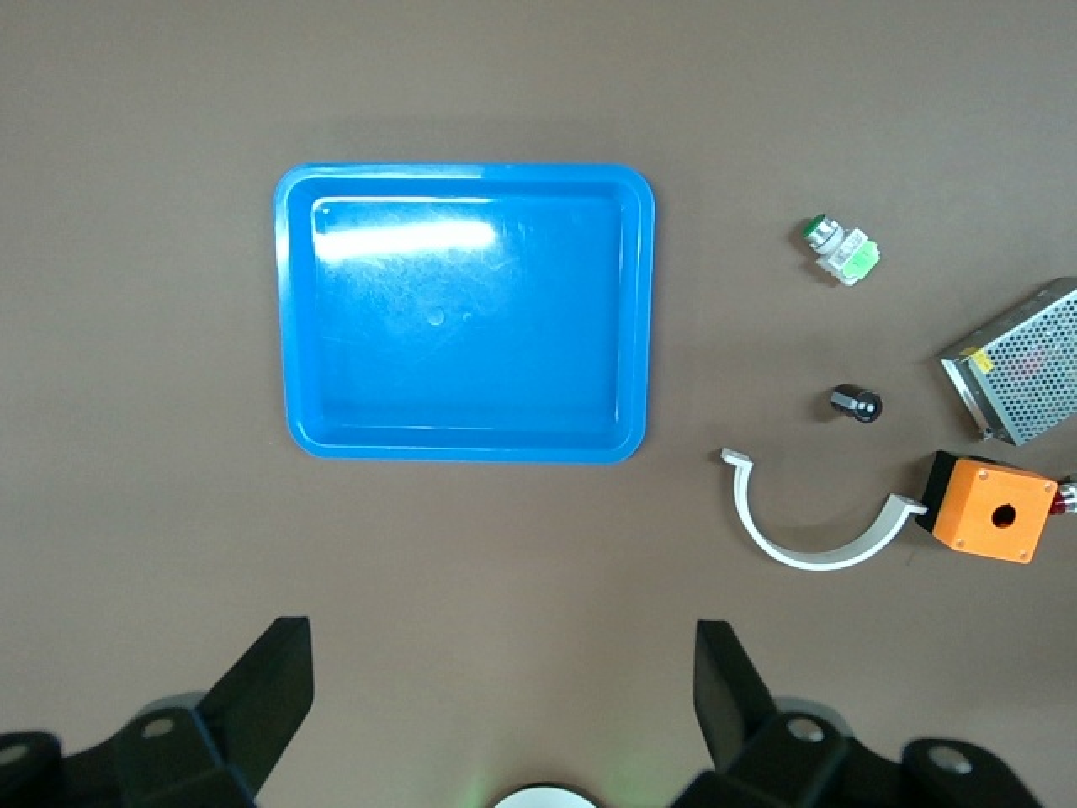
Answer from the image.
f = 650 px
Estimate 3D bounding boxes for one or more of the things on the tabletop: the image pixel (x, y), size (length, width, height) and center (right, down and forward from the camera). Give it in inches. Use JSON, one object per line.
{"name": "black cylindrical part", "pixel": [862, 404], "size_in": [1.3, 1.0, 2.0], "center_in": [11.2, -0.2, 23.1]}
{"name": "blue plastic tray", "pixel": [428, 312], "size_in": [12.8, 10.2, 1.2], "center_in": [-2.5, -3.1, 23.4]}

